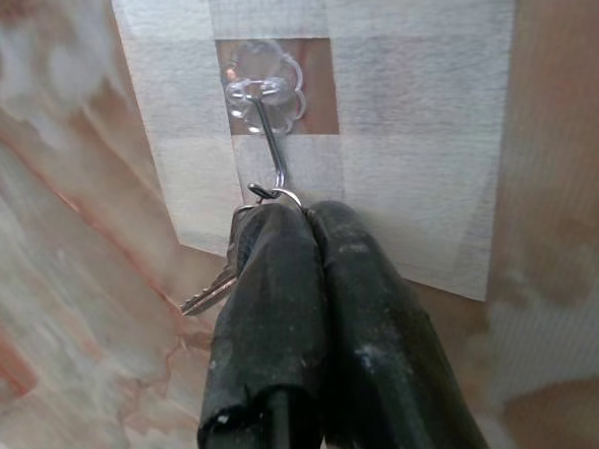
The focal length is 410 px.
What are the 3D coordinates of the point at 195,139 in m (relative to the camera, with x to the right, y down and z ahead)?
(-0.030, -0.024, 0.115)

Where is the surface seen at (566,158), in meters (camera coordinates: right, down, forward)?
(0.048, -0.012, 0.072)

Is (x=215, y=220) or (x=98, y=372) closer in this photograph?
(x=215, y=220)

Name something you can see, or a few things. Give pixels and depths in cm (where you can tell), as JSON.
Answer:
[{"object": "hook", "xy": [274, 147], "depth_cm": 10.3}, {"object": "keys", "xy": [216, 293]}]

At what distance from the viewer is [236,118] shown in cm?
10.4

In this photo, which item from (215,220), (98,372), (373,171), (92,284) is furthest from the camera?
(98,372)

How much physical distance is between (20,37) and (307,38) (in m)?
0.111

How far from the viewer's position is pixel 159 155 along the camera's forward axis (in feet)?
0.418

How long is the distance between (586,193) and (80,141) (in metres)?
0.153

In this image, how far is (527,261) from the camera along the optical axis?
0.085 m

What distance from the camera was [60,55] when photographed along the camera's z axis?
12.8 cm

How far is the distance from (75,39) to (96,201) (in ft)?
0.214

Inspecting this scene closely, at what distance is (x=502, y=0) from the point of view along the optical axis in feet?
0.213

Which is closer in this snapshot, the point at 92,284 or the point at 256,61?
the point at 256,61

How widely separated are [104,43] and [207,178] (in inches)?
1.91

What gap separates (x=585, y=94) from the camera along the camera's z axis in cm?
6.6

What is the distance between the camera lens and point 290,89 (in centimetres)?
9.3

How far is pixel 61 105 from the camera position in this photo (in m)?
0.142
